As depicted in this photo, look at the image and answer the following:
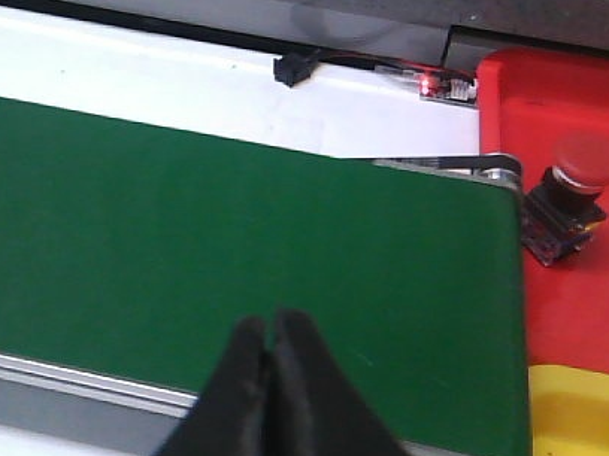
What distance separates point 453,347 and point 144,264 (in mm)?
142

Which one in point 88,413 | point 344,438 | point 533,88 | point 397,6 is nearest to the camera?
point 344,438

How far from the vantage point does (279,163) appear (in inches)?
15.20

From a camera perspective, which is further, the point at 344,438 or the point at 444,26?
the point at 444,26

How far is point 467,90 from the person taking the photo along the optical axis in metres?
0.536

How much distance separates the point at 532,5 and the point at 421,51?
9.0 centimetres

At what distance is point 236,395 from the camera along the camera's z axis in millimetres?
88

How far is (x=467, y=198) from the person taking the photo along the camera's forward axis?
0.383 m

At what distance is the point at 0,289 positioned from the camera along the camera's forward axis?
1.052 feet

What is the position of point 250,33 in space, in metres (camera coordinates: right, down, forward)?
(-0.042, -0.151, 0.560)

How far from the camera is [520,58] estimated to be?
1.719 ft

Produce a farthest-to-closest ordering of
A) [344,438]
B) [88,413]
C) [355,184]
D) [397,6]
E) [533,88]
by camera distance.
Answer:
[533,88], [397,6], [355,184], [88,413], [344,438]

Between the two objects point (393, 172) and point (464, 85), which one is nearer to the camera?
point (393, 172)

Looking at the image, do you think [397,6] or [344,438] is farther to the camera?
[397,6]

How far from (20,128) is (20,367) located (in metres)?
0.140

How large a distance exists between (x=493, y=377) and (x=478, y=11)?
0.273m

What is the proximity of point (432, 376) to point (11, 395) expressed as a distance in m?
0.191

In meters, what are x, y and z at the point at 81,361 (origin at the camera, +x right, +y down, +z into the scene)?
(-0.092, 0.055, 0.304)

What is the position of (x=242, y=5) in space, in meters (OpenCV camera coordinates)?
(-0.046, -0.167, 0.539)

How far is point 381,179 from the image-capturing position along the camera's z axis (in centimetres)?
38.5

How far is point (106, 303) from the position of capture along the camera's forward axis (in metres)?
0.322

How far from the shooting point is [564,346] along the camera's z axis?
1.349 ft

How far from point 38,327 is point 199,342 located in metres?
0.068
